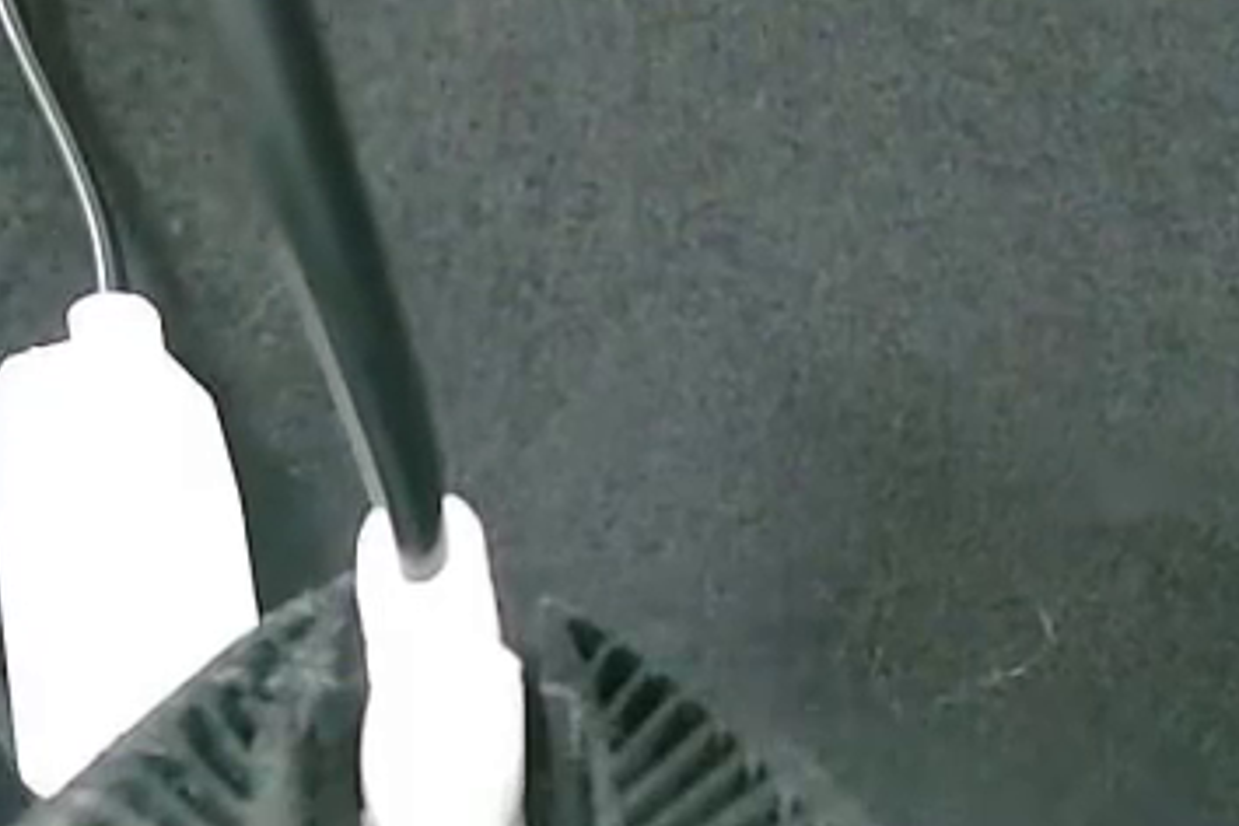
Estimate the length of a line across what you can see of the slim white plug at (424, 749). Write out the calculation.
Actual span ≈ 1.2 cm
Opposite edges: (362, 749), (523, 749)
Apparent span = 523 - 362 = 161 px
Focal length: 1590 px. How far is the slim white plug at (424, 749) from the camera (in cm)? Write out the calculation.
Distance from the camera = focal length * actual span / apparent span = 1590 * 1.2 / 161 = 11.9 cm
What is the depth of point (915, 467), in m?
0.18
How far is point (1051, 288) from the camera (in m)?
0.19
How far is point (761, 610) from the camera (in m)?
0.18
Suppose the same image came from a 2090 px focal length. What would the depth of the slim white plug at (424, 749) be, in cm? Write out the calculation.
Distance from the camera = focal length * actual span / apparent span = 2090 * 1.2 / 161 = 15.6 cm
